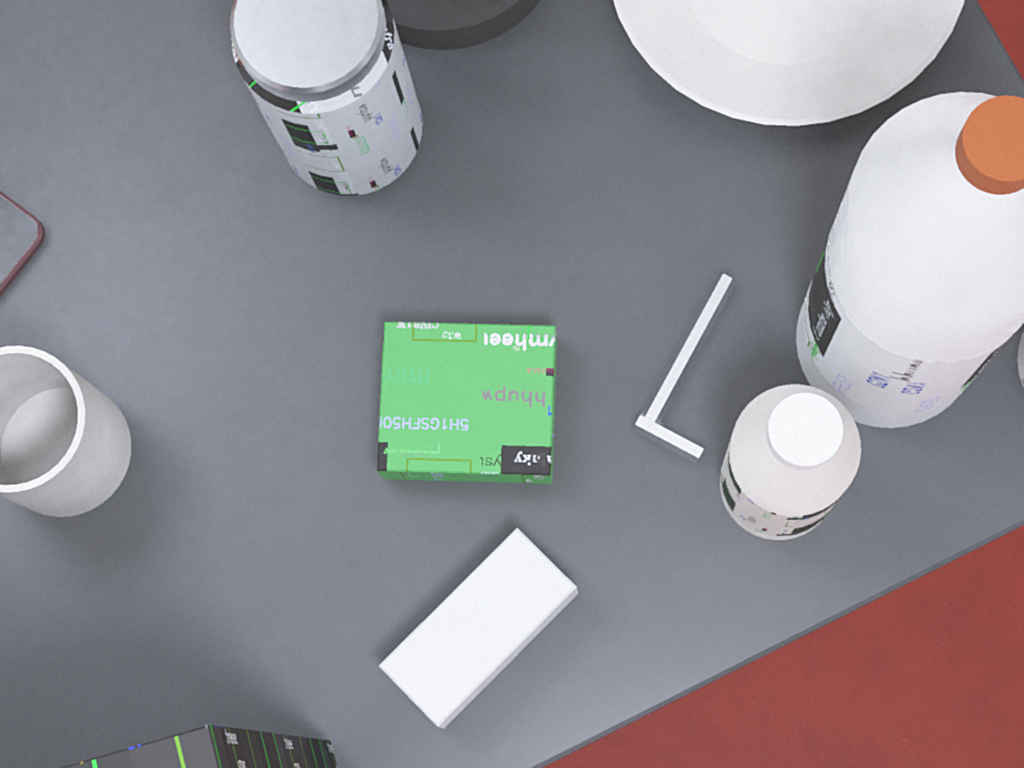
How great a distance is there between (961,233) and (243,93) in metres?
0.439

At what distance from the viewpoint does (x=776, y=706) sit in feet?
6.001

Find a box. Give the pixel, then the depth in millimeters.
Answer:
(467, 402), 949 millimeters

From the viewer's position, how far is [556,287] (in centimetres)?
98.7

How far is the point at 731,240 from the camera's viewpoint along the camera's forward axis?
3.238 ft

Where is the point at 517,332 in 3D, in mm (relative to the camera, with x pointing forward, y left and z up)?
(954, -3, 25)

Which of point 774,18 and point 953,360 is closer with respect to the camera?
point 953,360

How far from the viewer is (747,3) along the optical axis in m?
1.006

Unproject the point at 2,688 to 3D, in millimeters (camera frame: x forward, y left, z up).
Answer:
(963, 246, -147)

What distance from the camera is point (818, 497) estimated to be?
2.783ft

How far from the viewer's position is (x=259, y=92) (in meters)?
0.875

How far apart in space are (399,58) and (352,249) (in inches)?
5.08

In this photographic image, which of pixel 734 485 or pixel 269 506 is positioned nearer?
pixel 734 485

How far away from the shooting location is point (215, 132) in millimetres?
1012

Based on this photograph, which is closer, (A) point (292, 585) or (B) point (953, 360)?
(B) point (953, 360)

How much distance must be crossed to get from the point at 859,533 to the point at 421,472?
0.211 m

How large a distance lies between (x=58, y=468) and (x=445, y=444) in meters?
0.179

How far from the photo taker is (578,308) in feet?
3.230
